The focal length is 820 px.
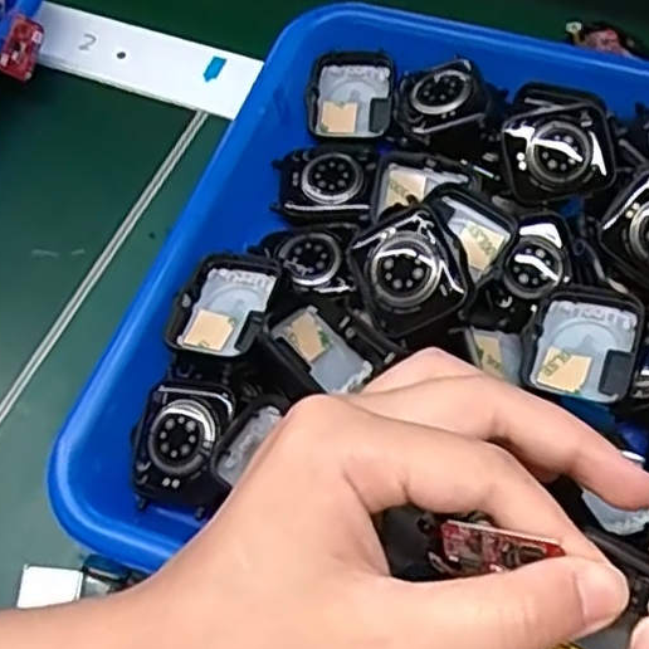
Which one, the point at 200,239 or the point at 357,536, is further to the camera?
the point at 200,239

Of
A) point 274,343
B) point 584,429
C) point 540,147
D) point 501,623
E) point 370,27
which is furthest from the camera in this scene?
point 370,27

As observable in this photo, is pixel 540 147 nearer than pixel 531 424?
No

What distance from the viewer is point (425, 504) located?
0.186m

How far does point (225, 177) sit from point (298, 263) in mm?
45

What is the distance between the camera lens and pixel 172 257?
298 mm

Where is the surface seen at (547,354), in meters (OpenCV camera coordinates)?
(0.077, 0.010, 0.280)

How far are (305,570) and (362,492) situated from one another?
0.020m

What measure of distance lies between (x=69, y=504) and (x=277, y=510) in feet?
0.345

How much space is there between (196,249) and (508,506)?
16.3 centimetres

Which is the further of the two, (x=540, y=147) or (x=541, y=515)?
(x=540, y=147)

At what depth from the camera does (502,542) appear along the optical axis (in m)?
0.188

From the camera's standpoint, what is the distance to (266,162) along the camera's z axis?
0.332 m

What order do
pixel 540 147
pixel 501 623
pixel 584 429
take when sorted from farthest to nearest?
1. pixel 540 147
2. pixel 584 429
3. pixel 501 623

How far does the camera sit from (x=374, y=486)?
182 millimetres

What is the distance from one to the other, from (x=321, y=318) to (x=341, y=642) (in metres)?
0.139

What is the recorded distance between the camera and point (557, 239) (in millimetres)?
290

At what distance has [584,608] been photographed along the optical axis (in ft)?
0.584

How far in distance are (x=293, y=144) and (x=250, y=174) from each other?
2.8 centimetres

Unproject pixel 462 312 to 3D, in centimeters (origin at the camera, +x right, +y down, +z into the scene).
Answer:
(4.5, -0.4, 26.3)

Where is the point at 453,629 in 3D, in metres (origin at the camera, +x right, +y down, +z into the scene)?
(0.026, 0.062, 0.169)

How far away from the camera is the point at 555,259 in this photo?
0.950ft

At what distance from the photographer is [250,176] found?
326 millimetres
